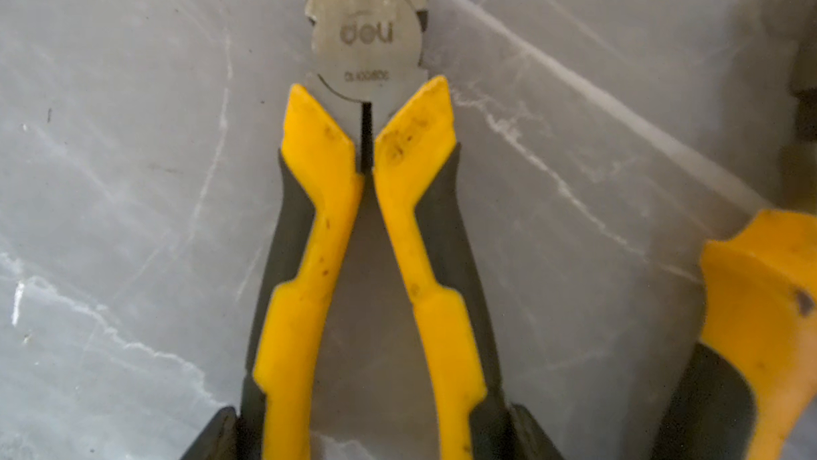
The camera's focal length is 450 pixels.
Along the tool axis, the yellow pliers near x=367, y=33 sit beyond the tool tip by 0.025 m.
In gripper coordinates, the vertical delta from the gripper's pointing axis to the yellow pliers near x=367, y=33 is 0.072 m up.
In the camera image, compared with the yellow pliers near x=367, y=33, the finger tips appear lower.
